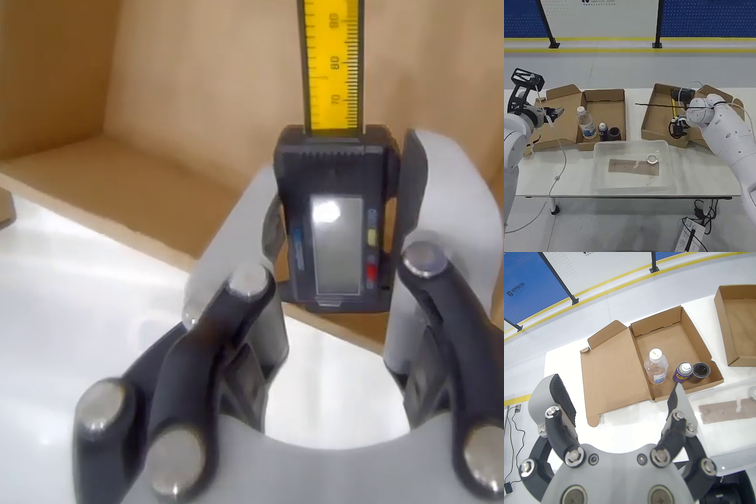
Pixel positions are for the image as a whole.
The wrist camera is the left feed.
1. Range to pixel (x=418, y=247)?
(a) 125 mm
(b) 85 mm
(b)
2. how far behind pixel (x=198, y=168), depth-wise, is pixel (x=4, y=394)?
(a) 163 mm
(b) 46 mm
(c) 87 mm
(a)
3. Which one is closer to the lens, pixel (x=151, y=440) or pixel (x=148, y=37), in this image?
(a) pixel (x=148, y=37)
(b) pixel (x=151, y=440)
(b)
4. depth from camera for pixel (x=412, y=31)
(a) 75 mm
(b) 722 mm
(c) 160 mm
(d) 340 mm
(c)
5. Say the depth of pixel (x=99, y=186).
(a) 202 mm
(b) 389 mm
(a)
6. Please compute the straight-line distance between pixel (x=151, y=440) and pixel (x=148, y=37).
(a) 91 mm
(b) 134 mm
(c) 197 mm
(c)
